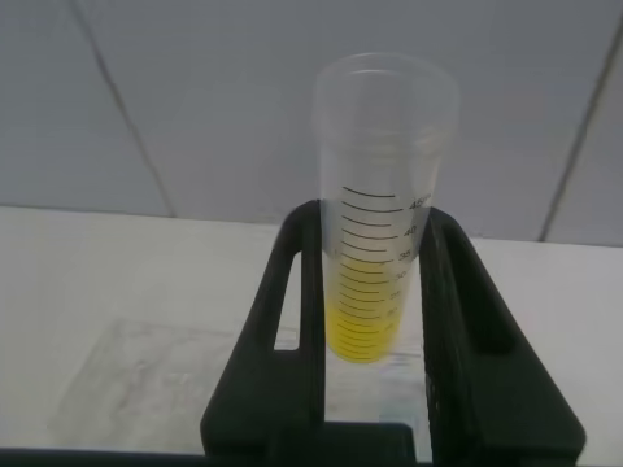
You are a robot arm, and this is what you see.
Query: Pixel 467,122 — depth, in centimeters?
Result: About 33.2 centimeters from the camera.
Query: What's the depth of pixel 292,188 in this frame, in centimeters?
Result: Somewhere near 42.1 centimeters.
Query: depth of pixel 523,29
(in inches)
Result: Depth: 10.8 inches.
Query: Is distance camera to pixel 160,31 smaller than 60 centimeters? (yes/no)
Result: Yes.
